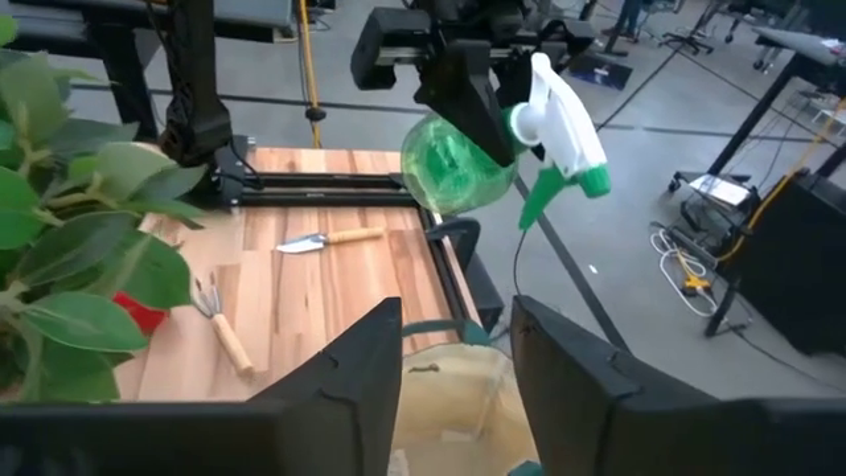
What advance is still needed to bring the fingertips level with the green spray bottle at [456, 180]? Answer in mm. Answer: 219
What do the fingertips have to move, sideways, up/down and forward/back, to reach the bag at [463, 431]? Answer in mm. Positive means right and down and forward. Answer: +36, +291, +255
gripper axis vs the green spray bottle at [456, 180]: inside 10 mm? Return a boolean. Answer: false
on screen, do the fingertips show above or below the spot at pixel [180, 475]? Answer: above
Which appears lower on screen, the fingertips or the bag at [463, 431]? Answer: the bag at [463, 431]
